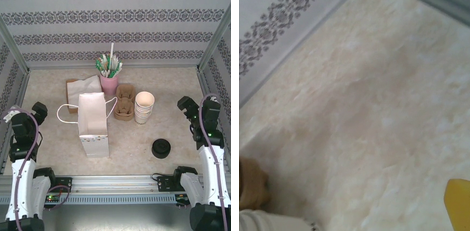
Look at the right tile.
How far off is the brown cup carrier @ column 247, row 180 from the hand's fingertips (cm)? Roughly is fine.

32 cm.

